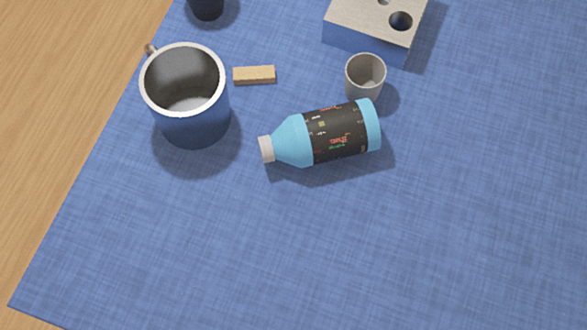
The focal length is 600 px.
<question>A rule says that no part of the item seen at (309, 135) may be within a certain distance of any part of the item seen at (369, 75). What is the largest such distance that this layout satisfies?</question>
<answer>0.7 cm</answer>
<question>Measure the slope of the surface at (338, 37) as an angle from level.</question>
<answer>90°</answer>
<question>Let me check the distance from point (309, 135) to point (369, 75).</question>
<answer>13.8 cm</answer>
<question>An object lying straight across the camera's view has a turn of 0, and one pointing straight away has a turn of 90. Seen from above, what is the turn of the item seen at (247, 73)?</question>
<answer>4°</answer>
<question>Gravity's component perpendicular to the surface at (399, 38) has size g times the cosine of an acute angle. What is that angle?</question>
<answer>0°</answer>
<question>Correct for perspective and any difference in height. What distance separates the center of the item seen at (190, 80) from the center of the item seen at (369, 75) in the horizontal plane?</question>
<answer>20.3 cm</answer>
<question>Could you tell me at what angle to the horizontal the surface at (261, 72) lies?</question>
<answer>1°</answer>
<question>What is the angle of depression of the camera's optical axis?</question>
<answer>67°</answer>
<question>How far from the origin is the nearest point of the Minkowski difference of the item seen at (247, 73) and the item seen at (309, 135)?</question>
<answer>6.8 cm</answer>
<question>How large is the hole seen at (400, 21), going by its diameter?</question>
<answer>2.9 cm</answer>
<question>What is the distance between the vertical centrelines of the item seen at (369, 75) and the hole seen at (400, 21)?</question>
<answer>8.0 cm</answer>
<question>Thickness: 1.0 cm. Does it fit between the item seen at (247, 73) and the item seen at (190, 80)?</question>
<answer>yes</answer>
